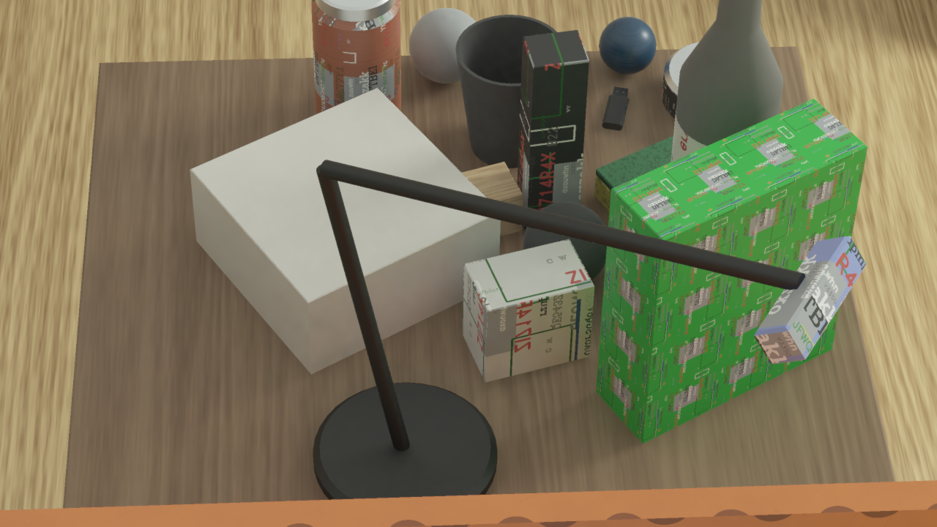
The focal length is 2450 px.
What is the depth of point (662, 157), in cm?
196.0
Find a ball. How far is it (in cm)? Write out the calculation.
Location: (627, 45)
Edge pixels: (599, 45), (656, 45)
Apparent span = 656 − 599 = 57 px
Physical span ≈ 4.8 cm
Distance = focal length × physical span ÷ apparent span = 2450 × 4.8 ÷ 57 = 206.3 cm
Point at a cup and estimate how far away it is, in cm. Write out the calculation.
Location: (484, 88)
Edge pixels: (473, 151), (513, 14)
Apparent span = √((513 − 473)² + (151 − 14)²) = 143 px
Physical span ≈ 11.6 cm
Distance = focal length × physical span ÷ apparent span = 2450 × 11.6 ÷ 143 = 198.7 cm
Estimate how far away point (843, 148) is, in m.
1.704
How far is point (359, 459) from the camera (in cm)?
175.0
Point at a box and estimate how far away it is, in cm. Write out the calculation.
Location: (527, 309)
Edge pixels: (514, 251), (542, 368)
Apparent span = √((542 − 514)² + (368 − 251)²) = 120 px
Physical span ≈ 9.2 cm
Distance = focal length × physical span ÷ apparent span = 2450 × 9.2 ÷ 120 = 187.8 cm
